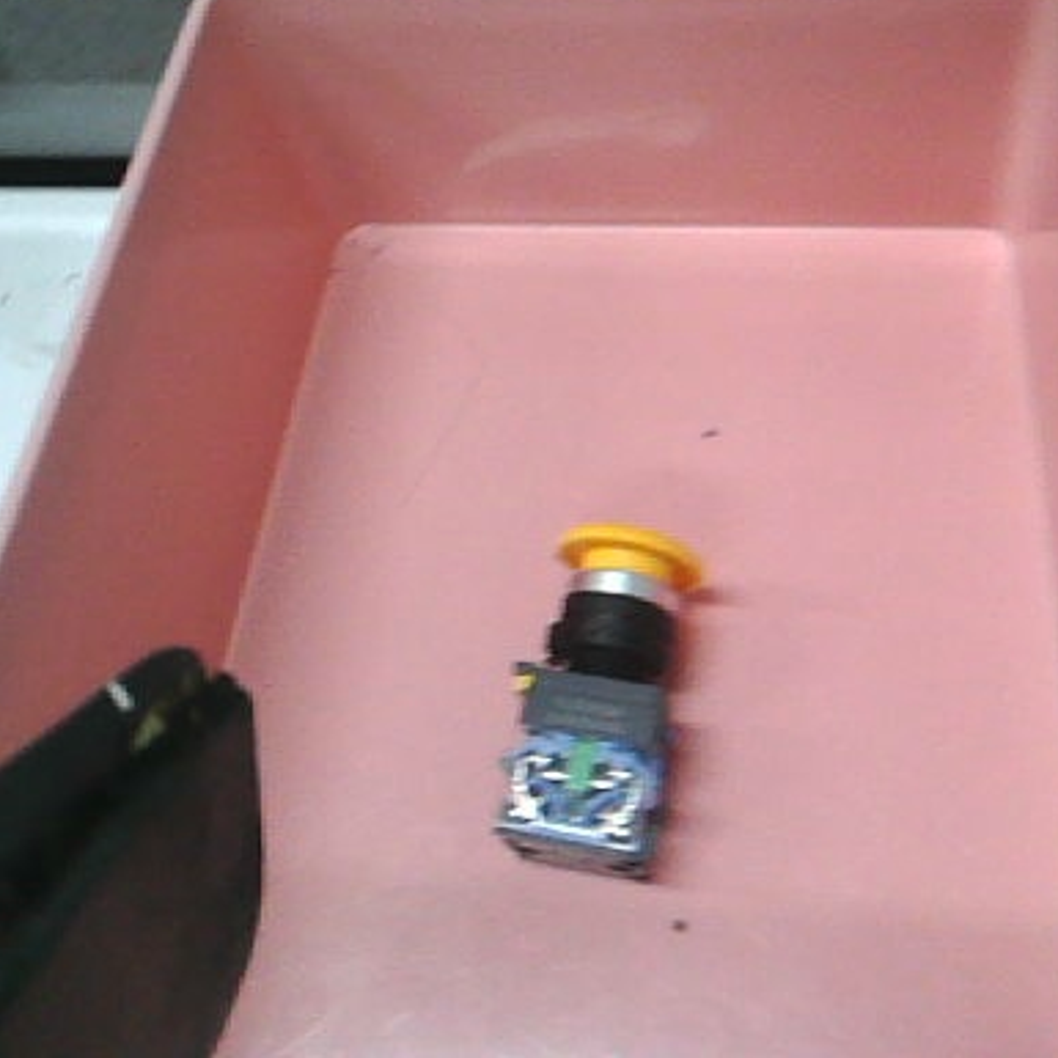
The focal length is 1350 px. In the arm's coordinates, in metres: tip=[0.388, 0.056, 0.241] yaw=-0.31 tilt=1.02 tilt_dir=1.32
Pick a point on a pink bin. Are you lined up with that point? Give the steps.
Pink bin: at (740, 259)
Where the gripper would land if it went straight down: below the image
Offset right in the image ≈ 0.002 m
Offset up in the image ≈ 0.242 m
Image right, in the arm's axes = (cos(yaw), sin(yaw)) = (cos(-0.31), sin(-0.31)) = (0.952, -0.305)
Image up, in the arm's axes = (-sin(yaw), cos(yaw)) = (0.305, 0.952)
Move = offset right * image right + offset up * image up = 0.002 * (0.952, -0.305) + 0.242 * (0.305, 0.952) = (0.076, 0.230) m
Goal = tip + move = (0.388, 0.056) + (0.076, 0.230) = (0.464, 0.286) m
Length of the move = sqrt(0.076^2 + 0.230^2) = 0.242 m
Lined up (within 0.02 m)? 0.242 >= 0.02, so no
